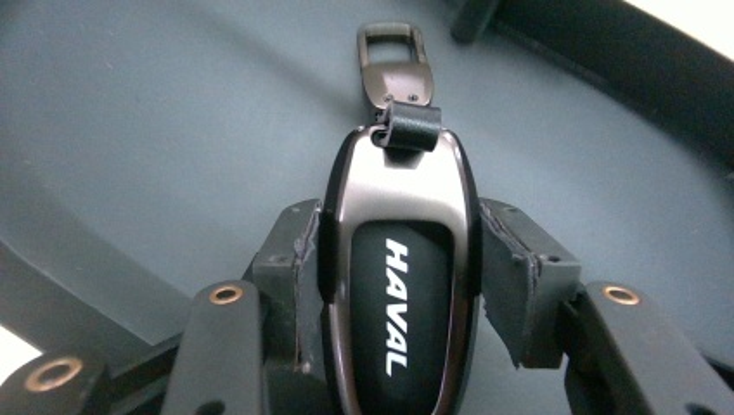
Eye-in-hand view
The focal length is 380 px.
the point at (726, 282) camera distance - 12.4 cm
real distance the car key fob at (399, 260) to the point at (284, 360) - 3.3 cm
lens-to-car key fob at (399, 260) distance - 8.9 cm
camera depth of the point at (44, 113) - 12.3 cm
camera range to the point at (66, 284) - 11.5 cm
